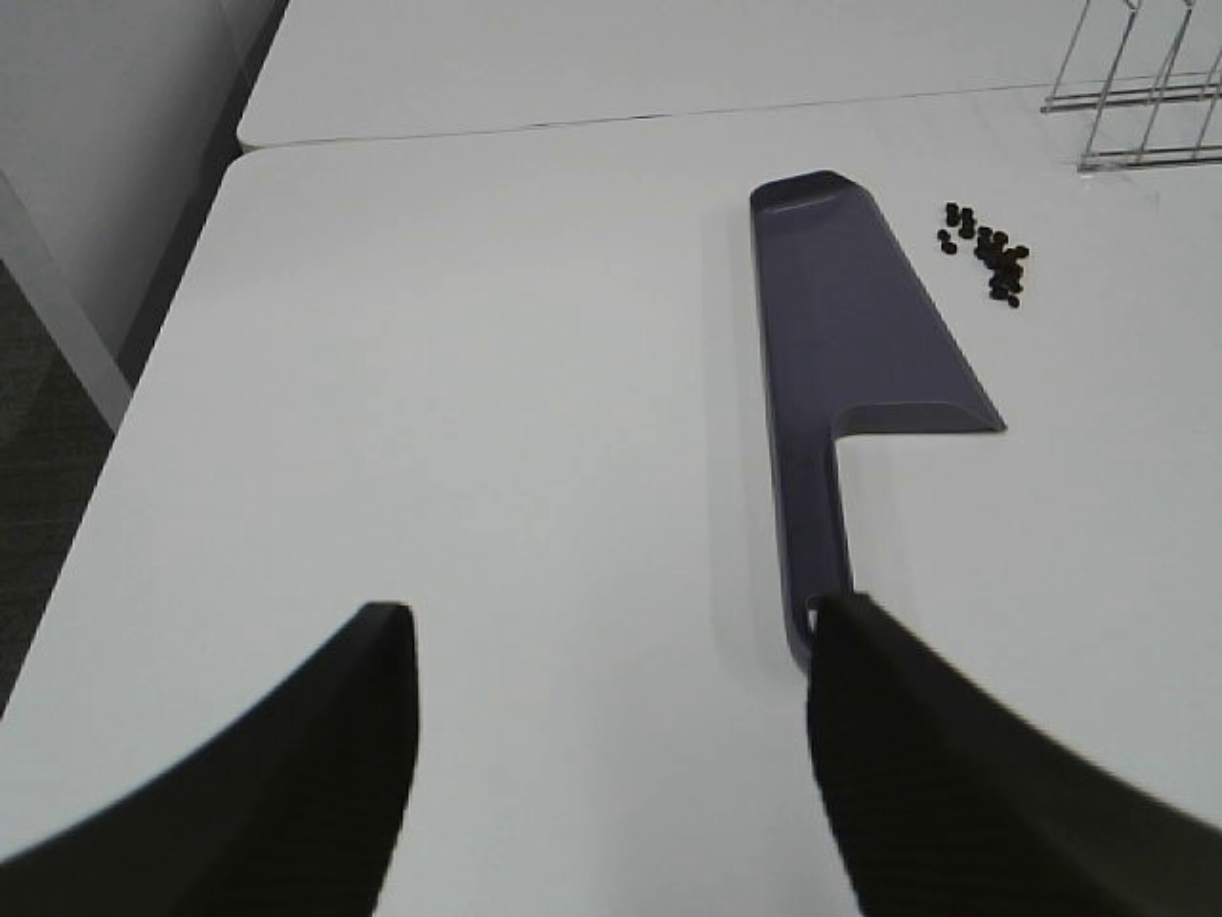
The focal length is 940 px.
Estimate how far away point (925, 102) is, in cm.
63.0
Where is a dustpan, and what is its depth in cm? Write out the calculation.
Position in the image: (844, 348)
Edges: (769, 426), (993, 406)
Size in the image = sqrt((993 - 769)^2 + (426 - 406)^2) = 225 px
Physical size ≈ 10.9 cm
Depth = focal length * physical size / size in the image = 940 * 10.9 / 225 = 45.5 cm
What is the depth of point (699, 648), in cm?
38.5
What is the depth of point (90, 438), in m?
1.25
